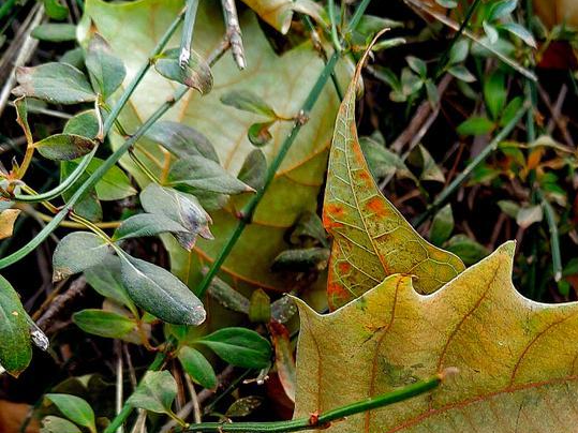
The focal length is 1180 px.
distance from camera to the green stem at <324, 415>? (in centimetres) A rough figure will do.
Approx. 28 cm.

camera to the large fallen leaf at <228, 122> distance pls
(in centimetres) A rough figure will do.
Approx. 37 cm.

